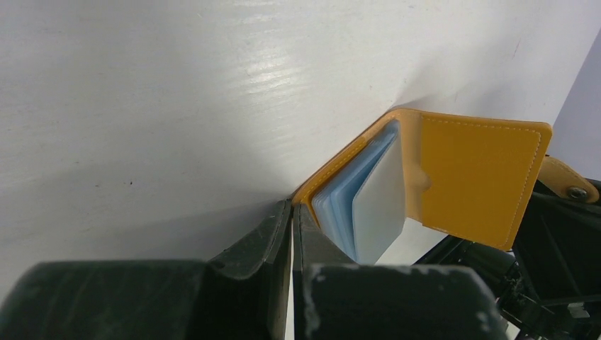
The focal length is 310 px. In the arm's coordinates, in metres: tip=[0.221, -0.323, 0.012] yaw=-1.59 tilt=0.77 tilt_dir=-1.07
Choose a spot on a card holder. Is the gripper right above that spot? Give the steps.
Card holder: pixel (472, 157)
Going straight down, the gripper lands at: (289, 203)
Offset right in the image ≈ 0.089 m
Offset up in the image ≈ 0.015 m
Image right, in the arm's axes = (cos(yaw), sin(yaw)) = (cos(-1.59), sin(-1.59)) = (-0.019, -1.000)
Image up, in the arm's axes = (-sin(yaw), cos(yaw)) = (1.000, -0.019)
Move = offset right × image right + offset up × image up = 0.089 × (-0.019, -1.000) + 0.015 × (1.000, -0.019) = (0.013, -0.089) m
Target = tip + move = (0.221, -0.323) + (0.013, -0.089) = (0.234, -0.412) m
Length of the move = √(0.013² + (-0.089)²) = 0.090 m
Lined up (within 0.02 m)? 0.090 ≥ 0.02, so no
